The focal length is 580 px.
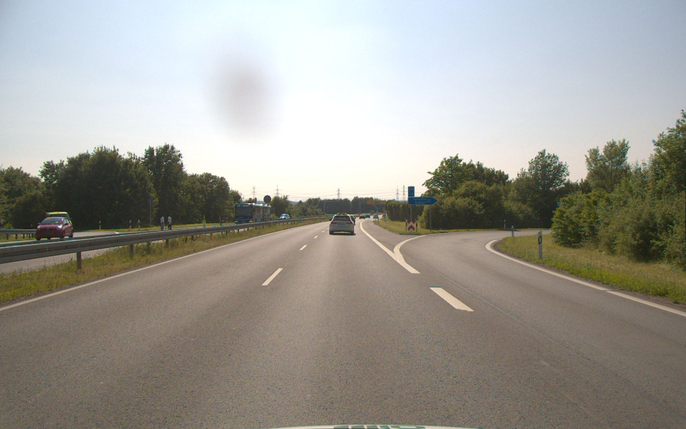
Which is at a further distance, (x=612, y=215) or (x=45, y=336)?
(x=612, y=215)

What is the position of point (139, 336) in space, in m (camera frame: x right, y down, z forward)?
(-2.61, 1.50, 7.20)

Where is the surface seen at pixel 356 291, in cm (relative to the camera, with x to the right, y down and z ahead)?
(16, 153, 1147)

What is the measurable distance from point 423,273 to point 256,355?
933cm

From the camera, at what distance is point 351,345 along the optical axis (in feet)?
22.3

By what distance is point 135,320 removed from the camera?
8224mm

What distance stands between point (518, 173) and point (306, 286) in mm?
71750

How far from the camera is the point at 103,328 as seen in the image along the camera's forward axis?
7718mm

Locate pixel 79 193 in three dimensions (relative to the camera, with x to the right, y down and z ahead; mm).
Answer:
(-35241, -2185, 75517)

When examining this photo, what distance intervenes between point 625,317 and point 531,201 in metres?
71.1

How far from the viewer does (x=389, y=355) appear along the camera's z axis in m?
6.31

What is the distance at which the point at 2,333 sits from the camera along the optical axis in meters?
7.22

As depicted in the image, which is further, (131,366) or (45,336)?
(45,336)

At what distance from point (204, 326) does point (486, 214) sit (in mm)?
58745

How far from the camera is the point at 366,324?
8.09 metres

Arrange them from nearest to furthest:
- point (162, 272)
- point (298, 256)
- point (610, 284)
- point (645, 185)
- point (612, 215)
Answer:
point (610, 284)
point (162, 272)
point (298, 256)
point (612, 215)
point (645, 185)

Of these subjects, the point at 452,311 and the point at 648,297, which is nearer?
the point at 452,311

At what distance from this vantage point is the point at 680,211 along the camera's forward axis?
2135 centimetres

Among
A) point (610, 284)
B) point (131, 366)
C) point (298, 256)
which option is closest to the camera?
point (131, 366)

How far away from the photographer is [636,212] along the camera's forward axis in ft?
84.0

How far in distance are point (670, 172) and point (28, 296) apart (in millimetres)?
24546

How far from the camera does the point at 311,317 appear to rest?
27.9 feet

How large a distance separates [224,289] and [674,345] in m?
8.00
